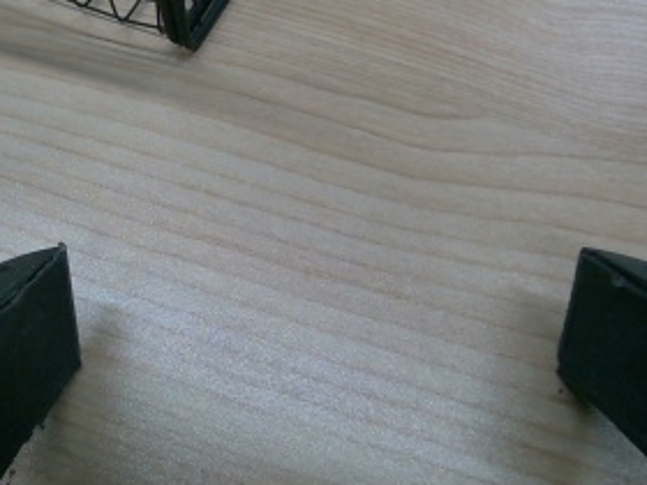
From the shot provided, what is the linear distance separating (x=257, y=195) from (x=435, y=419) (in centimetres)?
5.8

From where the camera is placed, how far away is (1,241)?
0.10 meters

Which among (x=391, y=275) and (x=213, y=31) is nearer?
(x=391, y=275)

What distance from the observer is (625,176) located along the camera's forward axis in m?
0.12

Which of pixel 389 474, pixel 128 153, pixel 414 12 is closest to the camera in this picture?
pixel 389 474

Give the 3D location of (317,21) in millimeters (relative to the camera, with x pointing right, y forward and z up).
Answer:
(-2, 136, 60)

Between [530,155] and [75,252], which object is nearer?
[75,252]

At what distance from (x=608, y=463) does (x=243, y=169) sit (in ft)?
0.29

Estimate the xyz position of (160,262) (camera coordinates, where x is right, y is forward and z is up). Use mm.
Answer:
(-34, 102, -4)

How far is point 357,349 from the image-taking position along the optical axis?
98 mm

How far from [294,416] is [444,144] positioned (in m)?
0.07

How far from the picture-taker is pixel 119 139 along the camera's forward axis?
0.11 meters

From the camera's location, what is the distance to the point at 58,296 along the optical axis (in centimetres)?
7.5

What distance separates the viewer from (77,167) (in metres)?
0.11

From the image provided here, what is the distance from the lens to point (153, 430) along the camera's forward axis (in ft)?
0.29

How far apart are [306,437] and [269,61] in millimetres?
91

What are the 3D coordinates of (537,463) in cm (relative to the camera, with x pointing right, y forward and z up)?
(3.7, 9.2, -3.9)

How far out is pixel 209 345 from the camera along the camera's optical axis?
0.10 m

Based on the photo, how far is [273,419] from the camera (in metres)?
0.09

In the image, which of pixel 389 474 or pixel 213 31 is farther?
pixel 213 31

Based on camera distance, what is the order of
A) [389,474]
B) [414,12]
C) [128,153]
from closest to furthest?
[389,474], [128,153], [414,12]
